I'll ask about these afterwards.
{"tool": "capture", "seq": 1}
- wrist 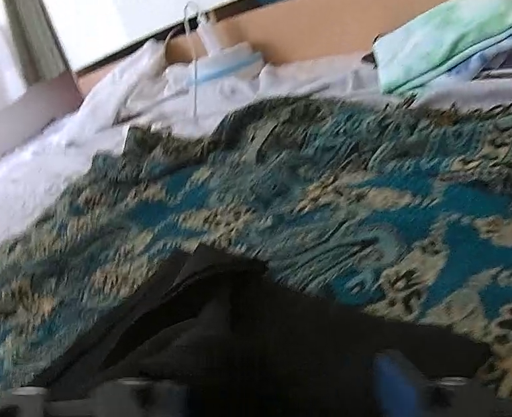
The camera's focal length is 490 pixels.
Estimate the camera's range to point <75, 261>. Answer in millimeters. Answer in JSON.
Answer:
{"value_mm": 395}
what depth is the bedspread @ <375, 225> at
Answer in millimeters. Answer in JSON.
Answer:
{"value_mm": 259}
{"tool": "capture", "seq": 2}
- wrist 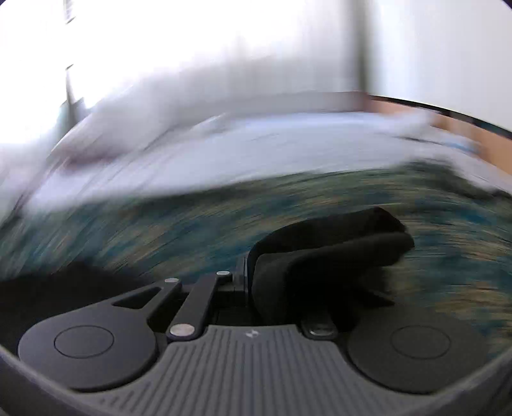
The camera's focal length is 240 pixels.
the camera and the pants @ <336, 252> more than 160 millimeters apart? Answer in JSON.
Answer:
{"value": false}
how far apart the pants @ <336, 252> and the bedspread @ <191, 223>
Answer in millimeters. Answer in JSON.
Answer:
{"value_mm": 366}
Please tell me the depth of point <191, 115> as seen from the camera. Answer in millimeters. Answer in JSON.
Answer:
{"value_mm": 1535}
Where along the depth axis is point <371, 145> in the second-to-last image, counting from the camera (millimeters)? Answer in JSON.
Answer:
{"value_mm": 360}
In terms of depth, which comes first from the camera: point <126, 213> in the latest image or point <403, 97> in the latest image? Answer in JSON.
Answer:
{"value": "point <126, 213> in the latest image"}
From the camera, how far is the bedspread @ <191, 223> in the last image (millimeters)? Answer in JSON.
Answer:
{"value_mm": 412}
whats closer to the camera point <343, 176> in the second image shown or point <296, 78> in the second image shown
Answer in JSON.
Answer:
{"value": "point <343, 176> in the second image shown"}
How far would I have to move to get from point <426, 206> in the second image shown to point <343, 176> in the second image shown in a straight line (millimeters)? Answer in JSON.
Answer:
{"value_mm": 217}
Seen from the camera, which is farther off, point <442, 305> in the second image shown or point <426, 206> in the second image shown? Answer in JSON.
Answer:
{"value": "point <426, 206> in the second image shown"}
